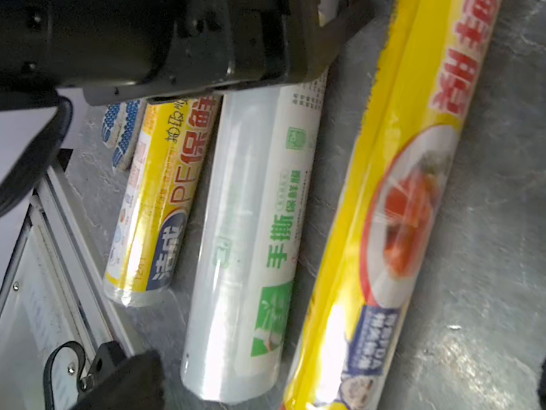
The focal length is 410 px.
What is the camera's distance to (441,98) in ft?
0.429

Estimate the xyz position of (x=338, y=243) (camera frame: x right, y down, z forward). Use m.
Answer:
(0.026, 0.013, 0.157)

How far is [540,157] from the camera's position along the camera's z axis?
0.135 metres

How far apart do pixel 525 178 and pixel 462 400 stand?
86mm

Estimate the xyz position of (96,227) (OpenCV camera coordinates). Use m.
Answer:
(-0.149, 0.015, 0.398)

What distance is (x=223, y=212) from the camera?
0.201 m

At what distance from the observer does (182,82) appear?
13.8cm

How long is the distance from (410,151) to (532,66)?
0.058 meters

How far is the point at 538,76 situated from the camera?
134mm

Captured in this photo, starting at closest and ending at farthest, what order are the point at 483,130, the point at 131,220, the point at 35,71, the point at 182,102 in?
the point at 35,71
the point at 483,130
the point at 182,102
the point at 131,220

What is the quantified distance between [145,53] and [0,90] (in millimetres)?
38

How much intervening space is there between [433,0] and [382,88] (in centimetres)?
3.3

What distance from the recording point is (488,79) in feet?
0.483

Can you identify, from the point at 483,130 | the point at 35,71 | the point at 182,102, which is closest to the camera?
the point at 35,71

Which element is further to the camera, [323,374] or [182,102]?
[182,102]

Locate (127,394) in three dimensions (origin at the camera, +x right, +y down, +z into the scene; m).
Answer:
(-0.028, 0.035, 0.095)

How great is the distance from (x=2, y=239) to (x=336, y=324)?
0.473 meters

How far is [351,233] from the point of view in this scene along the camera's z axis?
152mm

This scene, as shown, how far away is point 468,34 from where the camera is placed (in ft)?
0.411

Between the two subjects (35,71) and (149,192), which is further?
(149,192)

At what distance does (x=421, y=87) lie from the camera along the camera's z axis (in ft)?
0.431

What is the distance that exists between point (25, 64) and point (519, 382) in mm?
185

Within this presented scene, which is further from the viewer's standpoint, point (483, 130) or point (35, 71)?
point (483, 130)
